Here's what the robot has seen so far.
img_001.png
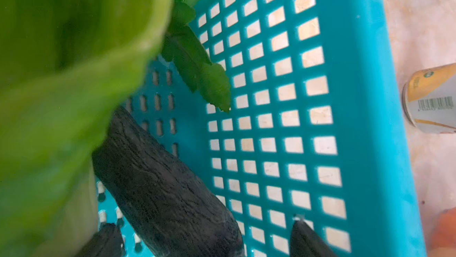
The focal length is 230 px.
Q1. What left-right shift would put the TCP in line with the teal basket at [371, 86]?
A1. 5.7 centimetres right.

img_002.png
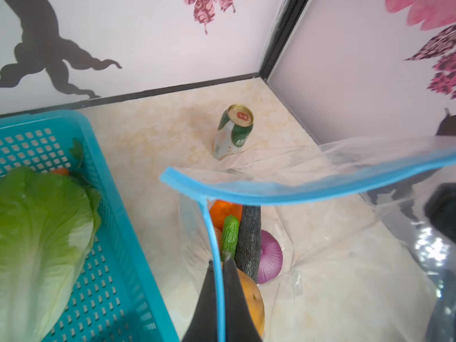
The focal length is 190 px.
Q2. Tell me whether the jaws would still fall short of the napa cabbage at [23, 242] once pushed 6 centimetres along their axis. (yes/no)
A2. Yes.

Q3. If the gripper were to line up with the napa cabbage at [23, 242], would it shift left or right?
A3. Left.

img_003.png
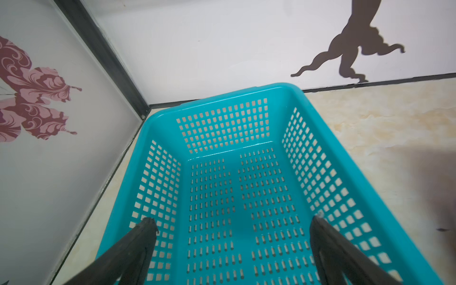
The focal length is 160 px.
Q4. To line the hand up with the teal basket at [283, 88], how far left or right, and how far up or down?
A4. 9.3 centimetres right, then 3.4 centimetres up.

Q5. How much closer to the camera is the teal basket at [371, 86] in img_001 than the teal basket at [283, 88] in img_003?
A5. 18.9 centimetres.

